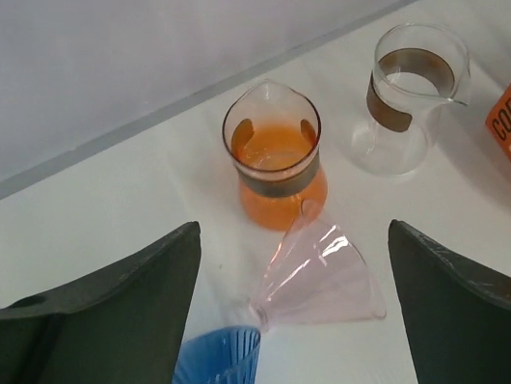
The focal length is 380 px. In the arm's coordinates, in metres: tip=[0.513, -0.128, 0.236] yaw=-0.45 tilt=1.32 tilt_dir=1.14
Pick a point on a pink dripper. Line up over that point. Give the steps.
Pink dripper: at (319, 273)
Going straight down, the gripper lands at: (309, 303)
Error right in the image ≈ 0.010 m
Error up in the image ≈ 0.027 m
Image right, in the arm's axes = (cos(yaw), sin(yaw)) = (cos(-0.45), sin(-0.45)) = (0.900, -0.435)
Image up, in the arm's axes = (-sin(yaw), cos(yaw)) = (0.435, 0.900)
Move = error right × image right + error up × image up = 0.010 × (0.900, -0.435) + 0.027 × (0.435, 0.900) = (0.021, 0.020) m
New position = tip + move = (0.513, -0.128) + (0.021, 0.020) = (0.534, -0.108) m
Length of the move = √(0.021² + 0.020²) = 0.029 m
Lined up already (within 0.02 m)? 0.029 ≥ 0.02, so no
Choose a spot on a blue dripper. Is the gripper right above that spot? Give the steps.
Blue dripper: at (212, 370)
Going straight down, the gripper lands at: (309, 303)
Error right in the image ≈ -0.077 m
Error up in the image ≈ -0.055 m
Image right, in the arm's axes = (cos(yaw), sin(yaw)) = (cos(-0.45), sin(-0.45)) = (0.900, -0.435)
Image up, in the arm's axes = (-sin(yaw), cos(yaw)) = (0.435, 0.900)
Move = error right × image right + error up × image up = -0.077 × (0.900, -0.435) + (-0.055) × (0.435, 0.900) = (-0.093, -0.016) m
New position = tip + move = (0.513, -0.128) + (-0.093, -0.016) = (0.420, -0.144) m
Length of the move = √((-0.093)² + (-0.016)²) = 0.094 m
Lined up (within 0.02 m)? 0.094 ≥ 0.02, so no
